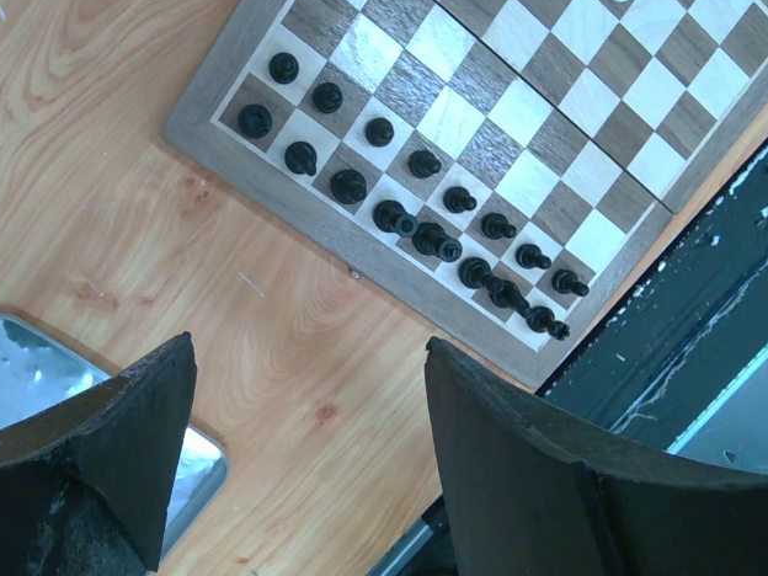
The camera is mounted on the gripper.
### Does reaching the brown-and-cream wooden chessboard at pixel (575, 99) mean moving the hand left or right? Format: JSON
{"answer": "right"}

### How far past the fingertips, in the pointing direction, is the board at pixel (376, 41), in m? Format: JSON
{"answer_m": 0.20}

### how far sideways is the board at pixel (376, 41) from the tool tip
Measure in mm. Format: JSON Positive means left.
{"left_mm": -34}

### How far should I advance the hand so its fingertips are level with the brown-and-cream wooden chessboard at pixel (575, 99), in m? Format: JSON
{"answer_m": 0.20}

